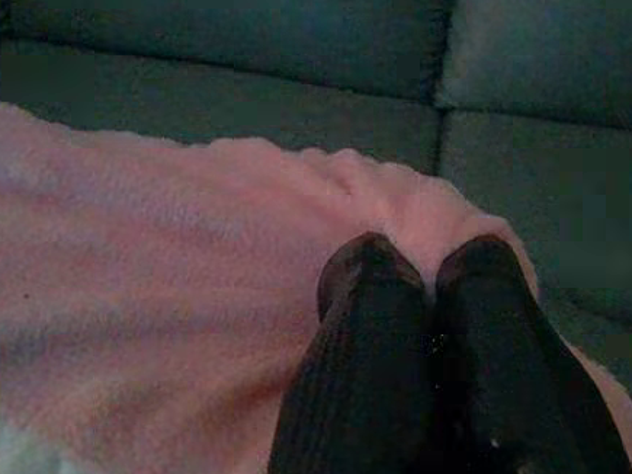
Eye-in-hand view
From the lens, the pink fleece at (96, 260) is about ten centimetres away.
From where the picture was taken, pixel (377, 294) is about seven centimetres away.
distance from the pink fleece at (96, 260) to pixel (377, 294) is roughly five centimetres
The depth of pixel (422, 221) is ten centimetres.
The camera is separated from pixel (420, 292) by eight centimetres.
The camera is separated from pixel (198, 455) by eight centimetres.
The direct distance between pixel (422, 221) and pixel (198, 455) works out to five centimetres.
